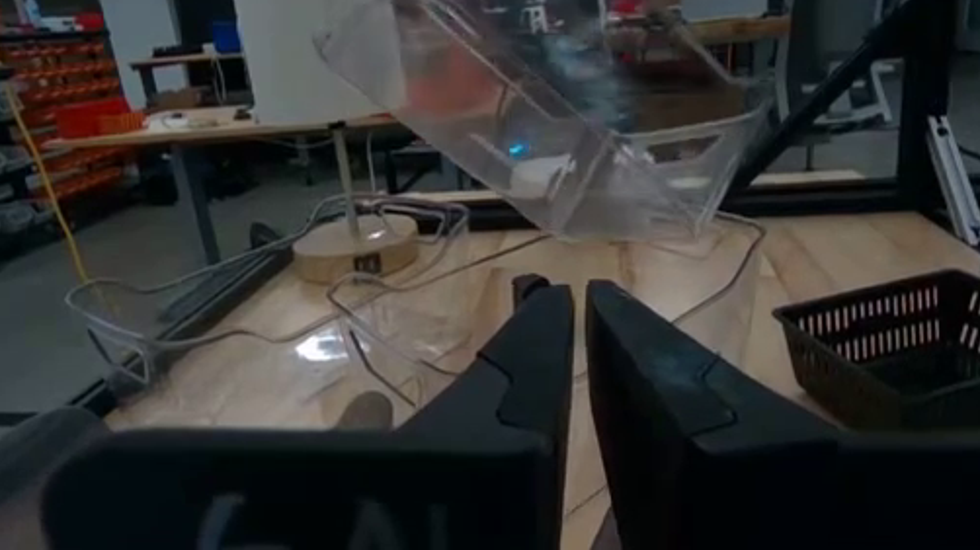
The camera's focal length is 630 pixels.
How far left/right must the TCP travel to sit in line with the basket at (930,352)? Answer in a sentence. The lateral move that lines the hand up with the basket at (930,352) is 27.5 cm to the right.
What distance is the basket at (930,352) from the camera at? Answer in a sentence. Measured from the camera, the basket at (930,352) is 44.9 cm away.
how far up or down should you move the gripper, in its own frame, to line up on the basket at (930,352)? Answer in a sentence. Viewed through the wrist-mounted camera, the basket at (930,352) is displaced vertically from the gripper's boresight by 19.7 cm down.
